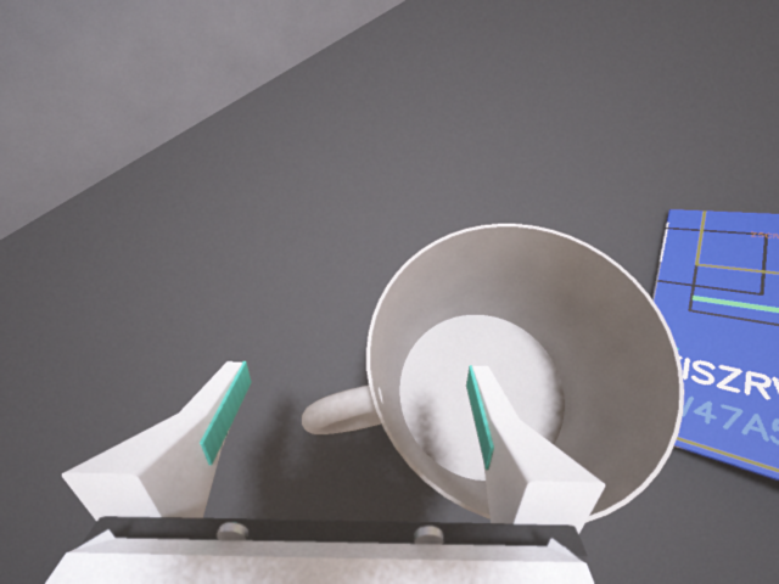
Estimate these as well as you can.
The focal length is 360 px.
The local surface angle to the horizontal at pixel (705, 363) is 20 deg.
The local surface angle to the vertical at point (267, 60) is 0 deg.
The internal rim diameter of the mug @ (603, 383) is 9.7 cm.
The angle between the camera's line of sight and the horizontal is 66 deg.
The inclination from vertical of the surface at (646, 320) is 1 deg.
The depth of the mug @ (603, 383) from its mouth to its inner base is 9.2 cm.
